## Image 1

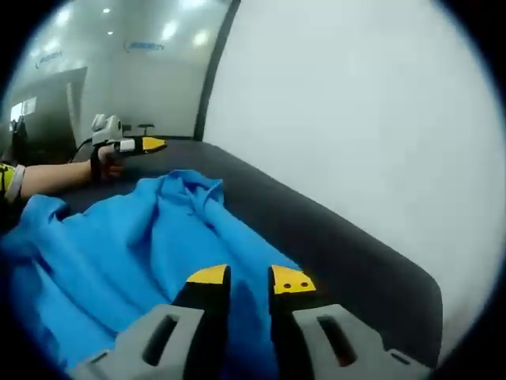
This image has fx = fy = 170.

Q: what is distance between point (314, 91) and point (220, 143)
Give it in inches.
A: 20.5 inches.
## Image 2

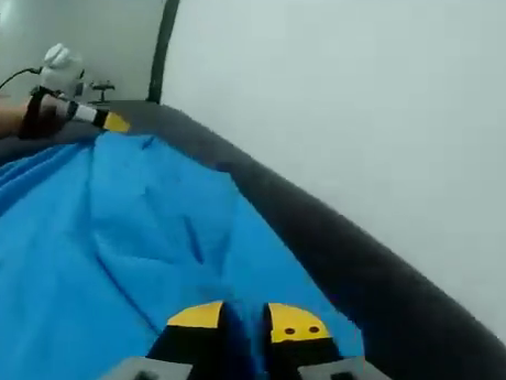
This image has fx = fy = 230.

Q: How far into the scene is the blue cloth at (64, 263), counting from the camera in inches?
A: 4.6 inches.
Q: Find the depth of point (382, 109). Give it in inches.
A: 9.8 inches.
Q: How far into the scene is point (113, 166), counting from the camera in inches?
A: 9.9 inches.
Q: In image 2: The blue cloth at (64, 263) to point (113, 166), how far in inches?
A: 6.3 inches.
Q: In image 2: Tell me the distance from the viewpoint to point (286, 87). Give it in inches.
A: 14.4 inches.
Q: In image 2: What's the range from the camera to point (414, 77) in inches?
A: 8.1 inches.
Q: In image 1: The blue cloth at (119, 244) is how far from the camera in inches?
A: 5.1 inches.
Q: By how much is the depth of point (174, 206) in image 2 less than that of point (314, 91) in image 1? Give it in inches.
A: 7.1 inches.
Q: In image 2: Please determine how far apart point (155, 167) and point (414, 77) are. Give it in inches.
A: 13.5 inches.
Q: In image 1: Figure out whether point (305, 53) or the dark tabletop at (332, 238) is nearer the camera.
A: The dark tabletop at (332, 238).
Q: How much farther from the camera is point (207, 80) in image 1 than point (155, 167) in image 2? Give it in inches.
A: 21.1 inches.
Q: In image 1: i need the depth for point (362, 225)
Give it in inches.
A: 13.7 inches.
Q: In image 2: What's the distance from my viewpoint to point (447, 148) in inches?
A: 7.5 inches.
